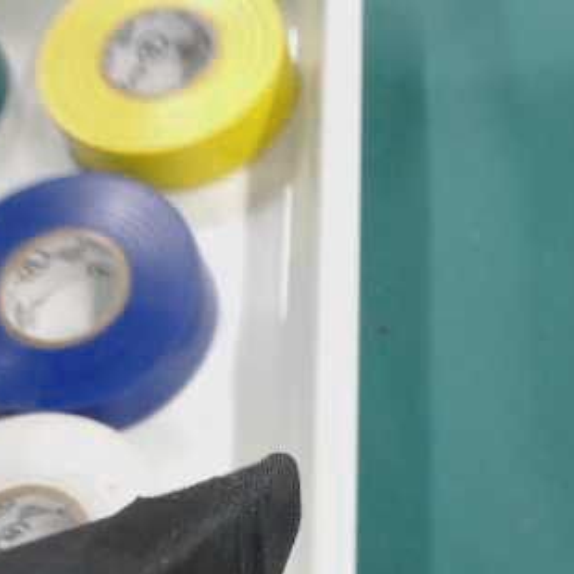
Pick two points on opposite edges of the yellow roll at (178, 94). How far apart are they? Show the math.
True span ≈ 7.3 cm
Edge pixels: (43, 94), (295, 94)
Span in pixels = 295 − 43 = 252 px
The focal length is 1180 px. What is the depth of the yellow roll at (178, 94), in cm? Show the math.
Distance from the camera = focal length × true span ÷ span in pixels = 1180 × 7.3 ÷ 252 = 34.2 cm
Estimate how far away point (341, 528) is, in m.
0.26
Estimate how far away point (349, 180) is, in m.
0.30
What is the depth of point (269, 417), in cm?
31.5
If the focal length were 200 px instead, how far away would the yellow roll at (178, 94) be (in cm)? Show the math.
Distance from the camera = focal length × true span ÷ span in pixels = 200 × 7.3 ÷ 252 = 5.8 cm
